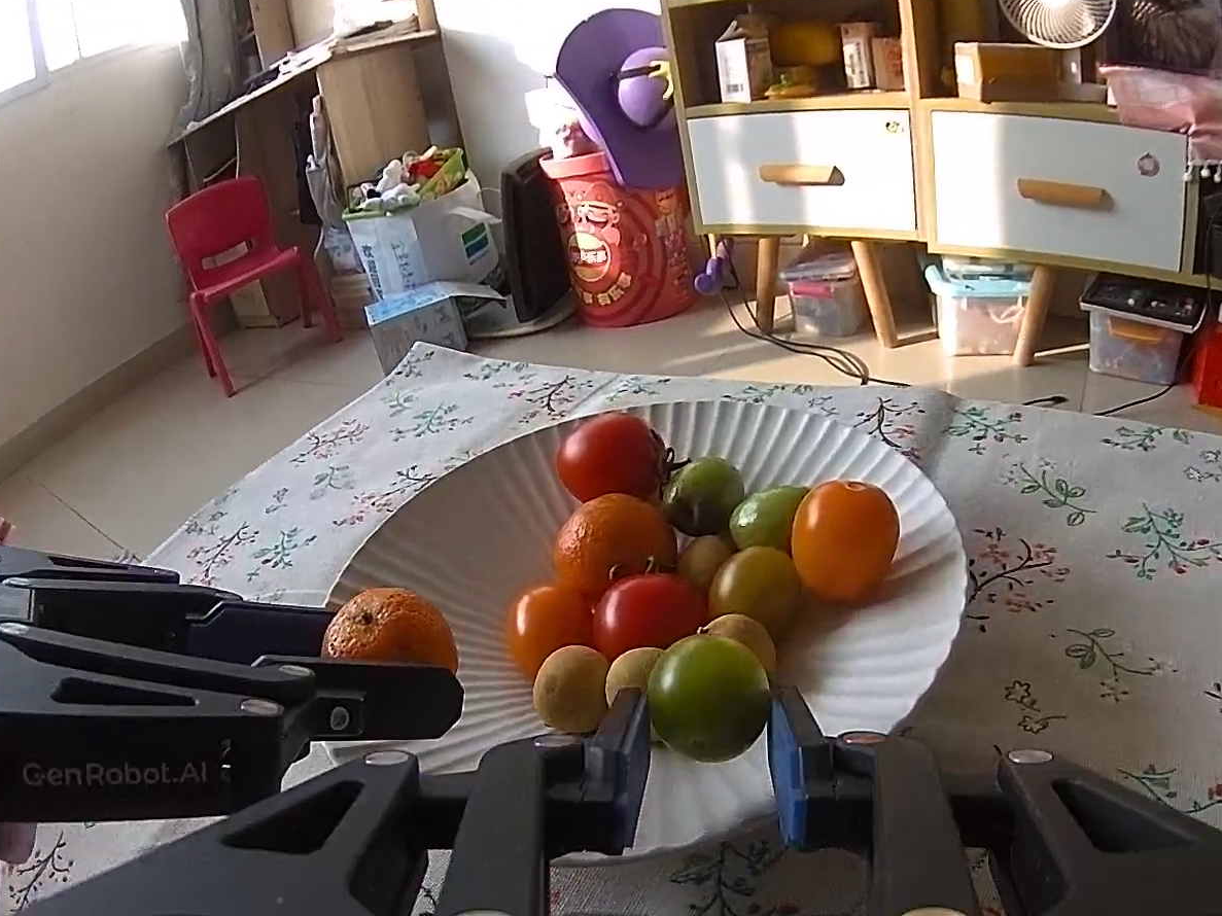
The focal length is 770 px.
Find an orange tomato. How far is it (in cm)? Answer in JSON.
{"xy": [846, 523], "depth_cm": 16.9}
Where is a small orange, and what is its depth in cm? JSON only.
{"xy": [612, 537], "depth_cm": 19.3}
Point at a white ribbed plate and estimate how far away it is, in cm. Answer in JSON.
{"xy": [468, 541], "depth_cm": 21.9}
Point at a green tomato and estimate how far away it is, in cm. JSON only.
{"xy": [709, 685], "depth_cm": 11.5}
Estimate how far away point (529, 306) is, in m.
1.088
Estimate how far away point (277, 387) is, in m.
1.196
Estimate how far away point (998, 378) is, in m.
0.840
